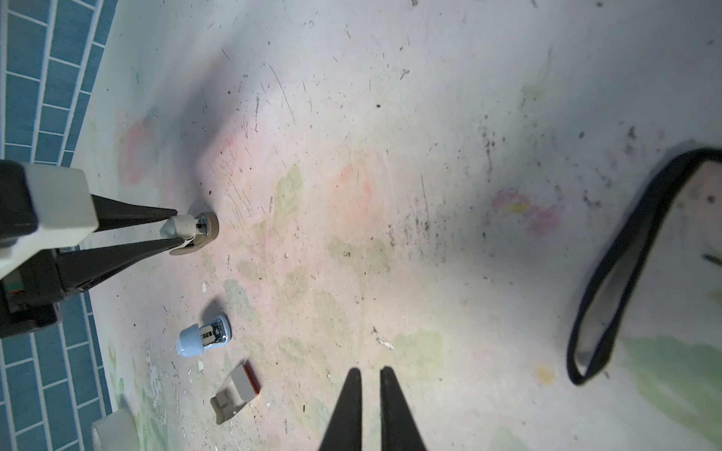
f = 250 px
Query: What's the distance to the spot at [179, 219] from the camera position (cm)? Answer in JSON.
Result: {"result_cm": 22.5}
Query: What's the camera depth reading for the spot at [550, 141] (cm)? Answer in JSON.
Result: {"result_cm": 10.6}
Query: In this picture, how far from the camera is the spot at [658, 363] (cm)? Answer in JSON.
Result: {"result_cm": 9.4}
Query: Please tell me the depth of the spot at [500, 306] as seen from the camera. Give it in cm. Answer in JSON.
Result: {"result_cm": 12.2}
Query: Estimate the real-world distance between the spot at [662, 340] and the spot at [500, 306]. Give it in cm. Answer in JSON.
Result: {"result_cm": 5.3}
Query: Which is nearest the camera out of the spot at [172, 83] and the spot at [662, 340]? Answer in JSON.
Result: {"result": "spot at [662, 340]"}
